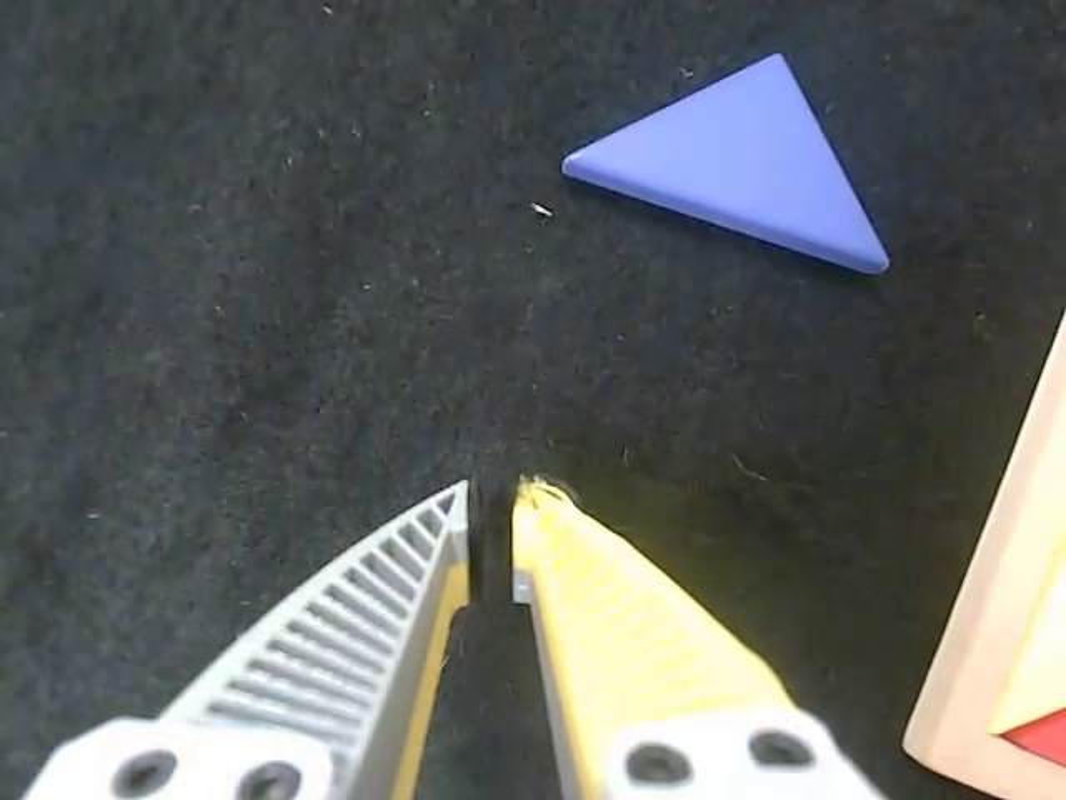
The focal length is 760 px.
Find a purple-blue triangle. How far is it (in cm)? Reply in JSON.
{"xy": [738, 157], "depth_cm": 14.4}
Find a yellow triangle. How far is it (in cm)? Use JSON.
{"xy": [1035, 695], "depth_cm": 14.5}
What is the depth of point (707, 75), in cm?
15.4
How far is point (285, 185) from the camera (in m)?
0.152
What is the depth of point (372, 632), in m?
0.093
